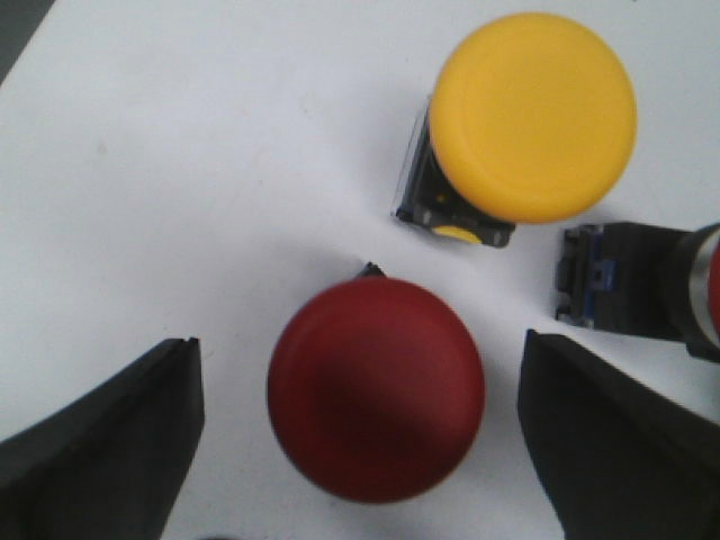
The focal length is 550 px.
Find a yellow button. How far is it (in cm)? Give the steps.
Location: (533, 117)
Endpoints: (430, 118), (636, 118)
Size in the image = 636 − 430 = 206 px
Actual size ≈ 3.8 cm
Distance = focal length × actual size / size in the image = 550 × 3.8 / 206 = 10.1 cm
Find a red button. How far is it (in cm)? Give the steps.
Location: (376, 383)
Endpoints: (298, 468), (453, 312)
Size in the image = √((453 − 298)² + (468 − 312)²) = 220 px
Actual size ≈ 3.8 cm
Distance = focal length × actual size / size in the image = 550 × 3.8 / 220 = 9.5 cm
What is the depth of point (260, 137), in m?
0.173
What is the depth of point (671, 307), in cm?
12.8
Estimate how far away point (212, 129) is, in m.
0.173
